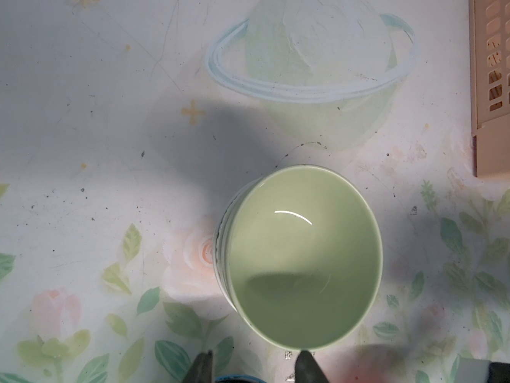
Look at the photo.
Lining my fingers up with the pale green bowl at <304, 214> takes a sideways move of 5 cm right.
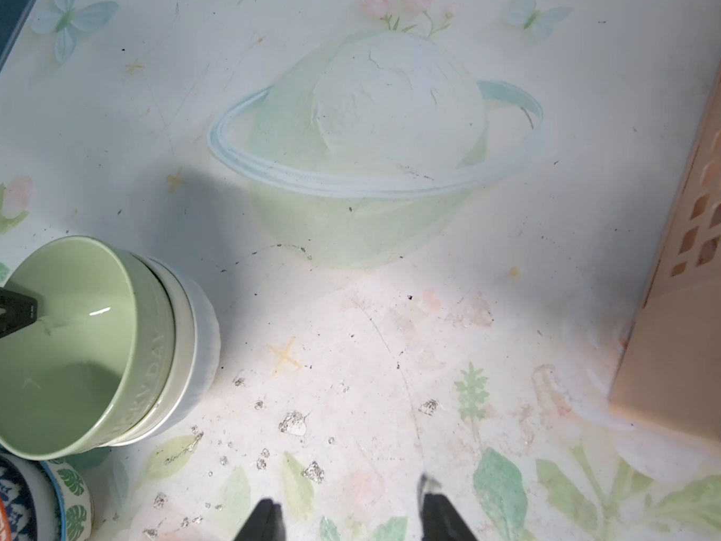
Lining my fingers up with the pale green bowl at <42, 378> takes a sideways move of 19 cm left.
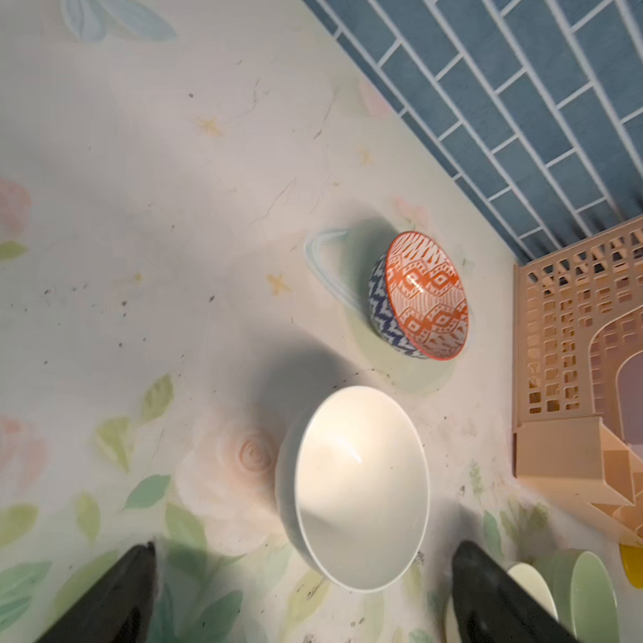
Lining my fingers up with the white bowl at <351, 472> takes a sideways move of 4 cm right.
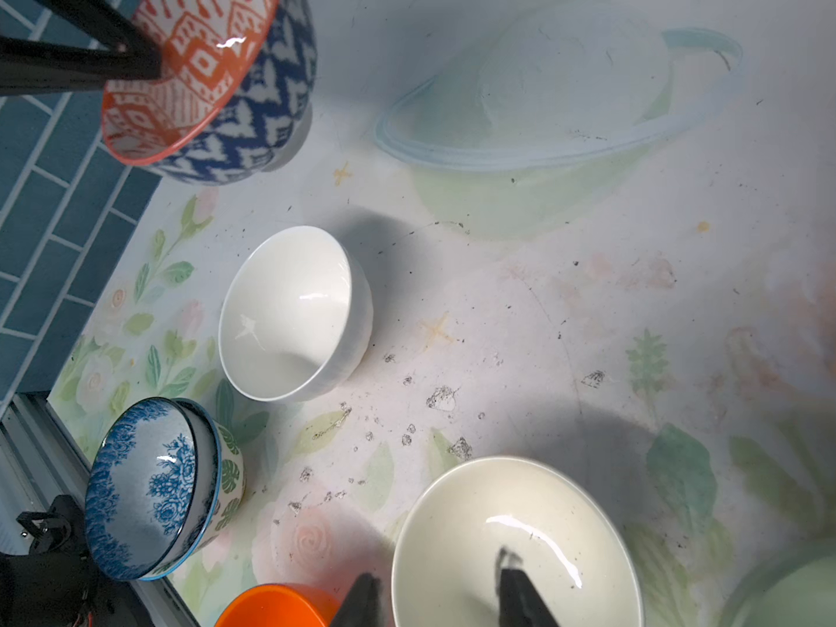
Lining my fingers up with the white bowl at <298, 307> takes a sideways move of 11 cm left.
